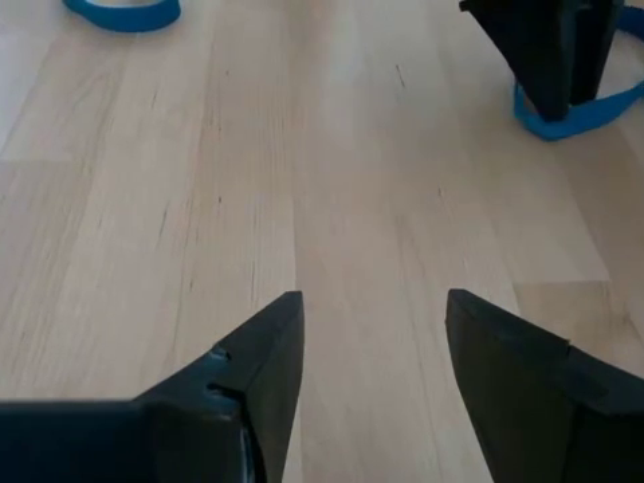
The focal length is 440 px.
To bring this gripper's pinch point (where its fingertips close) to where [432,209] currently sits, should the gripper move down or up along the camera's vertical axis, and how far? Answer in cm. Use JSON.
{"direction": "up", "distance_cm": 3.4}

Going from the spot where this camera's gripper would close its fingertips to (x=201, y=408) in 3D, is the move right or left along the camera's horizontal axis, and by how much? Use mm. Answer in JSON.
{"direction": "left", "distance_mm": 28}

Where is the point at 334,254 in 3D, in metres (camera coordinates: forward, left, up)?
(0.191, -0.006, -0.006)

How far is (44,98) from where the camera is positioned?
0.236m

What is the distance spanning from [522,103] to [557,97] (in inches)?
0.91

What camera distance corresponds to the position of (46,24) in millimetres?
272

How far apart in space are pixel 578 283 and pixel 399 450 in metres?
0.109

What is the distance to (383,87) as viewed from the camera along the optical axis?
255mm

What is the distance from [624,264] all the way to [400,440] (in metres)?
0.133

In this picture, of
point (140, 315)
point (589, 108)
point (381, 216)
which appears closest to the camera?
point (140, 315)

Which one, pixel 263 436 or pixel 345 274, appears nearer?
pixel 263 436

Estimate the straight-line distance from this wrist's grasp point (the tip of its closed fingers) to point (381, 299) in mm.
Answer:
73

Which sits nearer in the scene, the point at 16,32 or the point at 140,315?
the point at 140,315

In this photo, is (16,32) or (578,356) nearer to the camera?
(578,356)

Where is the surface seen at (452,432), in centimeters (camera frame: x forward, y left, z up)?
(15.3, -4.6, -6.8)

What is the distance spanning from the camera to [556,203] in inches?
8.41

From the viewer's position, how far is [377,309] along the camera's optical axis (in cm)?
17.8

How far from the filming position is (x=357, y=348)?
169 mm

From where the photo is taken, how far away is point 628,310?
183 millimetres

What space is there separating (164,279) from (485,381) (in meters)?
0.137

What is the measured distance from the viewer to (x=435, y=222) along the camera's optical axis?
20.4 cm

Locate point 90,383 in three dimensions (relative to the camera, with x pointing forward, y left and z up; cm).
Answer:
(15.7, 8.3, -5.1)

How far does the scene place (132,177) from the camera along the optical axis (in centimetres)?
20.9

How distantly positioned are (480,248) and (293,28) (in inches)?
7.43

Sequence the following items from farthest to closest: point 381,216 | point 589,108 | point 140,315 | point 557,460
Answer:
point 589,108
point 381,216
point 140,315
point 557,460

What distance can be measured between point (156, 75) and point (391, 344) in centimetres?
19.8

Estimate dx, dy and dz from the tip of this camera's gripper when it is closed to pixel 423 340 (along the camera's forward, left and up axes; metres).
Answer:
(0.063, -0.027, -0.020)
